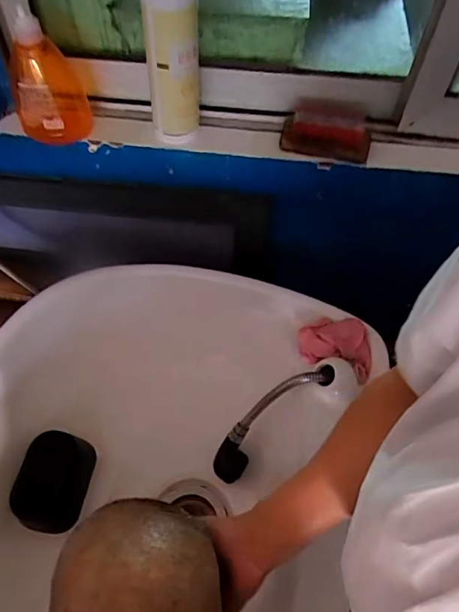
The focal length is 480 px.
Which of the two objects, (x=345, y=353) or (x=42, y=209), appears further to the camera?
(x=42, y=209)

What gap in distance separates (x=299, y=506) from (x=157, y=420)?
330 mm

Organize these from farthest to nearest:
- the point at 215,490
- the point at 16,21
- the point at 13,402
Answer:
the point at 215,490 → the point at 13,402 → the point at 16,21

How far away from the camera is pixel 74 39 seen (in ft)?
2.221

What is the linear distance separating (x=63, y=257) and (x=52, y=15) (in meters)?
0.355

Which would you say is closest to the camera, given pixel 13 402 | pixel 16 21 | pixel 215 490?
pixel 16 21

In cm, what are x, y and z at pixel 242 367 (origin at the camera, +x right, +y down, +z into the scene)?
(1.9, 9.3, 70.1)

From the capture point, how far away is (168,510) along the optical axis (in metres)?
0.429

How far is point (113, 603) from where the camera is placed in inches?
13.69

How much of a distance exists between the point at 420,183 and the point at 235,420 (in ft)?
1.373

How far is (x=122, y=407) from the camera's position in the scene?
0.690m

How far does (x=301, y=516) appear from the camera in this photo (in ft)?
1.367

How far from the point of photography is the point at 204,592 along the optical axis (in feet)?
1.264

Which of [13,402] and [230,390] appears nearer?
[13,402]

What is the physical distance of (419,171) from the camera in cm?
63.2

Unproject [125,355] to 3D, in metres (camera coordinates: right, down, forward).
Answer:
(-0.150, 0.072, 0.677)

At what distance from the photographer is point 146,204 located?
0.711m

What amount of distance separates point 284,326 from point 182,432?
222 millimetres

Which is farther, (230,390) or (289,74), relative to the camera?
(230,390)

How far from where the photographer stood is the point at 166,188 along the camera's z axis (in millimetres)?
692

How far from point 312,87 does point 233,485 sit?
1.879 ft

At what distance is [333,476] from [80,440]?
0.401 metres

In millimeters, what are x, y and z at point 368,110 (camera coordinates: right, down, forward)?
(184, -259, 655)
